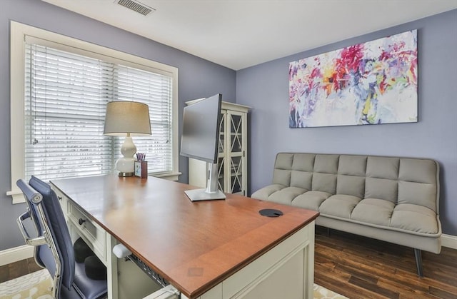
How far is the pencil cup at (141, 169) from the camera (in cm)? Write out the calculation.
Edges: (141, 161), (141, 178)
Physical size ≈ 15.0 cm
Apparent size = 178 − 161 = 17 px
Focal length ≈ 220 px
Distance = focal length × physical size / apparent size = 220 × 15.0 / 17 = 194.1 cm
